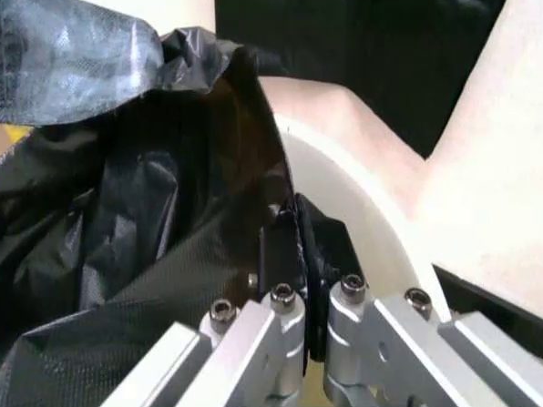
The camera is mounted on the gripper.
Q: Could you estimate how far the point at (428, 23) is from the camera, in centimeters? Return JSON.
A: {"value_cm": 28.4}
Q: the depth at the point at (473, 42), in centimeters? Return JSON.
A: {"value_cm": 26.3}
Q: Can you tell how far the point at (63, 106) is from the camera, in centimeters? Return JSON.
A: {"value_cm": 14.6}
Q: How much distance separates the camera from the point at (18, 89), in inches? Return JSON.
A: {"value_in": 5.7}
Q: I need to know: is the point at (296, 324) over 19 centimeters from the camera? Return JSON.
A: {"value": false}
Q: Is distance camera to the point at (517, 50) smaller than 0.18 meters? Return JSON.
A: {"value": false}
